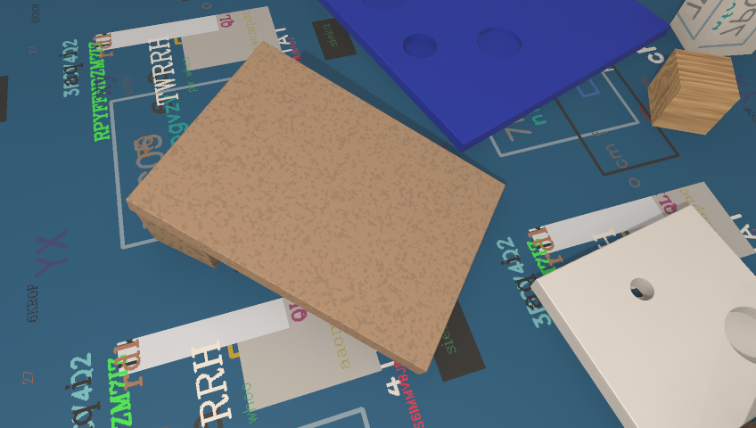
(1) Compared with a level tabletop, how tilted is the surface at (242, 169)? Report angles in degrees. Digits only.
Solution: 14
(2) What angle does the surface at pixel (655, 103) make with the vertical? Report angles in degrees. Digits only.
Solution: 0
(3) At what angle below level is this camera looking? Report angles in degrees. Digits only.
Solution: 60
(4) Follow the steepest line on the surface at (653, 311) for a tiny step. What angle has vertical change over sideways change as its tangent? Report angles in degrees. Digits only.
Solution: 0
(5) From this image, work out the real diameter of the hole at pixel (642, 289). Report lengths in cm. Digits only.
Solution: 1
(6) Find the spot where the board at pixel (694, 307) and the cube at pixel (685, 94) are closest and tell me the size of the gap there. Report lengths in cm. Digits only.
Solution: 6
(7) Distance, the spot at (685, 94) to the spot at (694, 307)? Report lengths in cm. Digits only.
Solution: 12
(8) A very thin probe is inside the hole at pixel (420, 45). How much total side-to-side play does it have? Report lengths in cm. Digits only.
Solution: 2
